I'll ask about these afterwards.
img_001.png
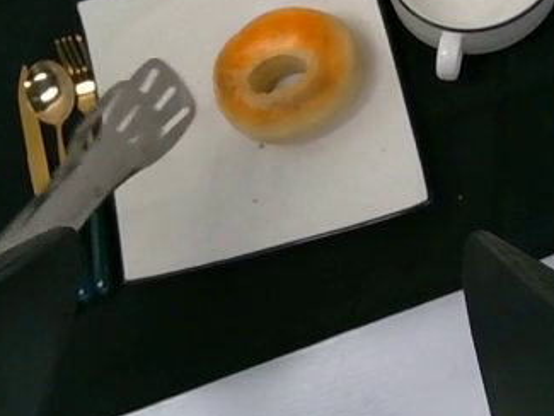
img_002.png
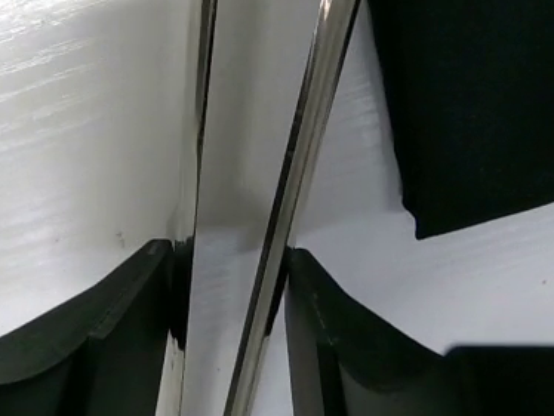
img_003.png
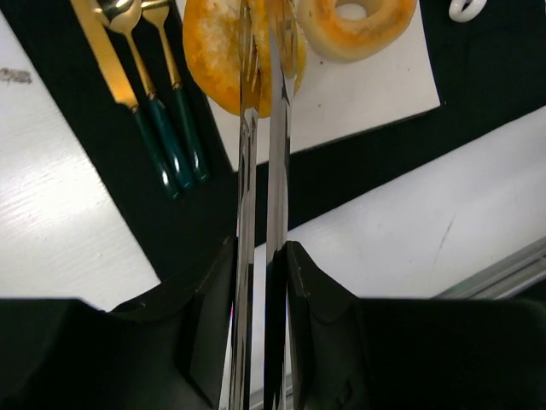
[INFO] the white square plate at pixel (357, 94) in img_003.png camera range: 31.2 cm
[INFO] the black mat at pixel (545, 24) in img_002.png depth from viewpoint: 13.3 cm
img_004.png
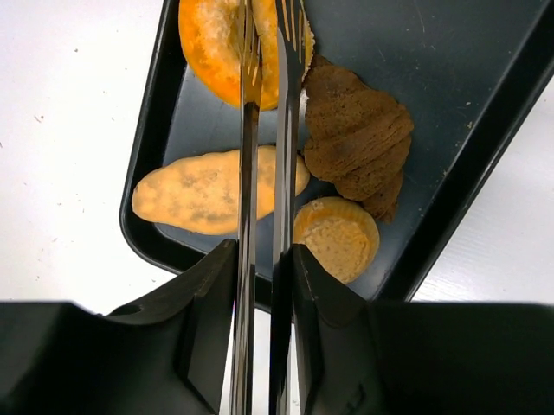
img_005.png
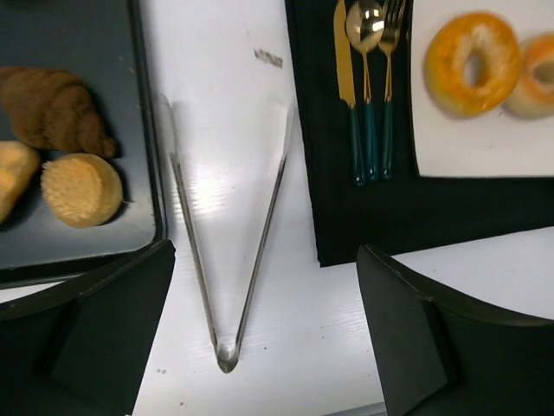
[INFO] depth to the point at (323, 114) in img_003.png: 31.0 cm
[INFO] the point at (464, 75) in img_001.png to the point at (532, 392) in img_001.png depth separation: 31.3 cm
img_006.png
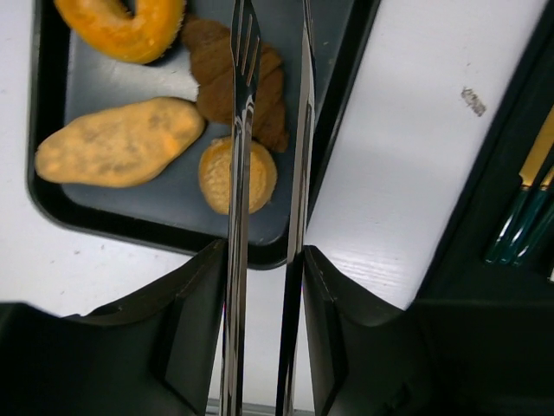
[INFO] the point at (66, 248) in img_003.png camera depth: 30.3 cm
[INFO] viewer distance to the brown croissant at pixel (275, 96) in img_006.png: 25.4 cm
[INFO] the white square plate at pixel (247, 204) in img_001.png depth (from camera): 44.6 cm
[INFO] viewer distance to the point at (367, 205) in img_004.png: 23.4 cm
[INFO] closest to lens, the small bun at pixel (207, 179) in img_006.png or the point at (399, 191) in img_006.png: The small bun at pixel (207, 179) in img_006.png
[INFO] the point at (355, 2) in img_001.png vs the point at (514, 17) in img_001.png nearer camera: The point at (514, 17) in img_001.png
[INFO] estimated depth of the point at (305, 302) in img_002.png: 10.6 cm
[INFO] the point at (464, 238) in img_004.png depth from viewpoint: 26.0 cm
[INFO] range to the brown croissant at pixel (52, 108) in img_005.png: 27.9 cm
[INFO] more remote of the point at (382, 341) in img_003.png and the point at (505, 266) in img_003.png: The point at (505, 266) in img_003.png
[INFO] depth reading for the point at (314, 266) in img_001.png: 43.4 cm
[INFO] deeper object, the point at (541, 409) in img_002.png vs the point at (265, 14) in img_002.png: The point at (265, 14) in img_002.png
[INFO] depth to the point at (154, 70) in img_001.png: 47.0 cm
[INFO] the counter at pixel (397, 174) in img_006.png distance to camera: 31.9 cm
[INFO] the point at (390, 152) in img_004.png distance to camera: 20.5 cm
